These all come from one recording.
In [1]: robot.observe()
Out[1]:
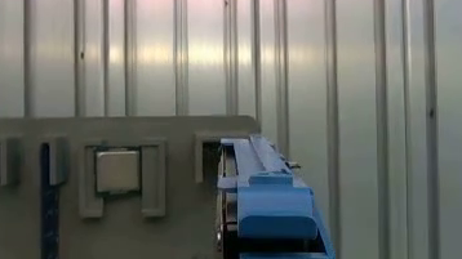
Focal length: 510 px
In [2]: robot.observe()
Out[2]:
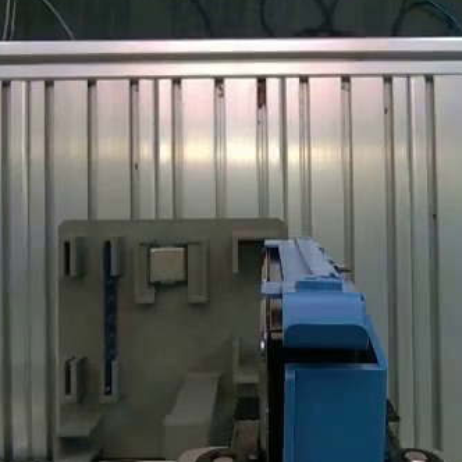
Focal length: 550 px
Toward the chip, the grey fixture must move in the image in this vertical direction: up.
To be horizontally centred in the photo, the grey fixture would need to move right.
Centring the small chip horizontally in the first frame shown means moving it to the right.
